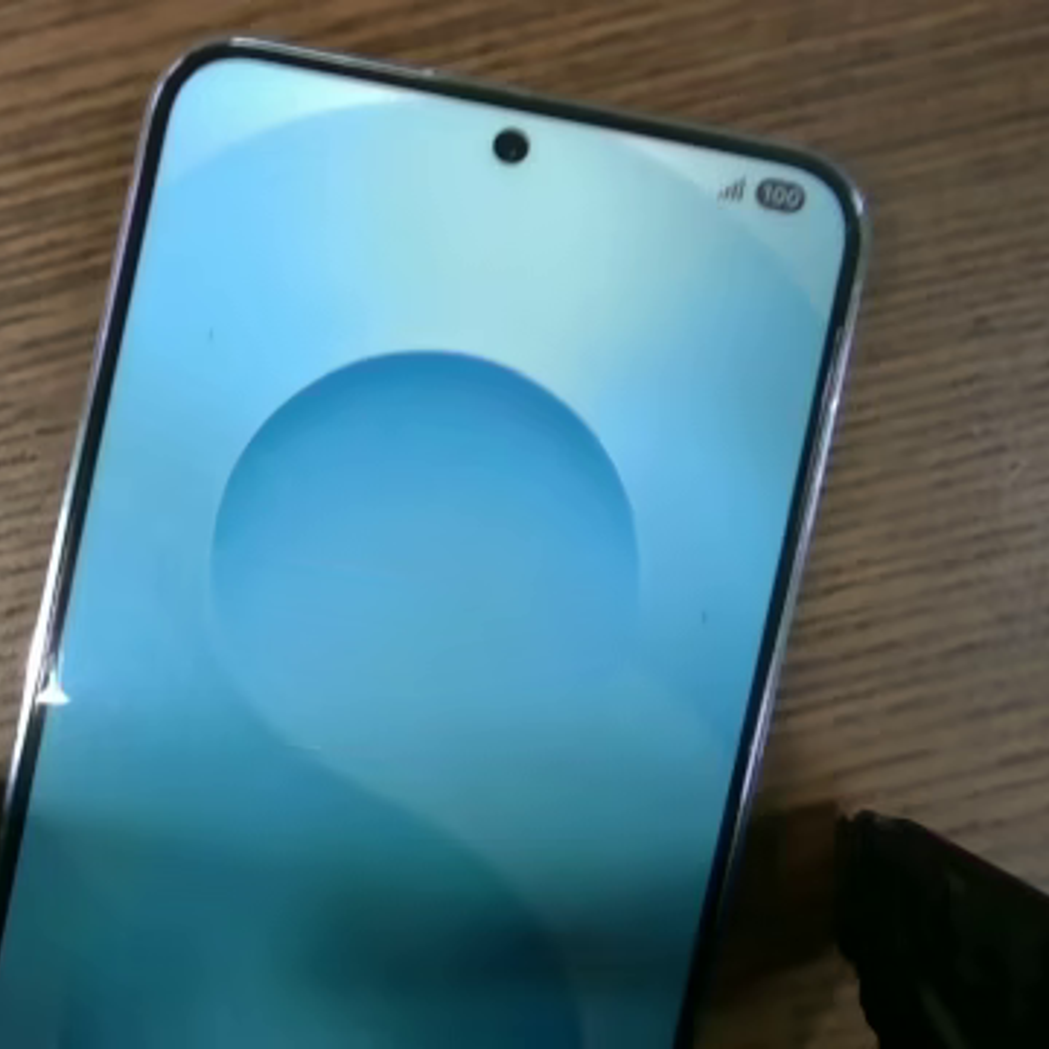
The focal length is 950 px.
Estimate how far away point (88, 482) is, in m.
0.091
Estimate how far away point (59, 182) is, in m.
0.097
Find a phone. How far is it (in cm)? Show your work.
Location: (482, 316)
Endpoints: (59, 527), (774, 681)
Size in the image = √((774 − 59)² + (681 − 527)²) = 731 px
Physical size ≈ 7.0 cm
Depth = focal length × physical size / size in the image = 950 × 7.0 / 731 = 9.1 cm
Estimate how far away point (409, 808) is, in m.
0.090
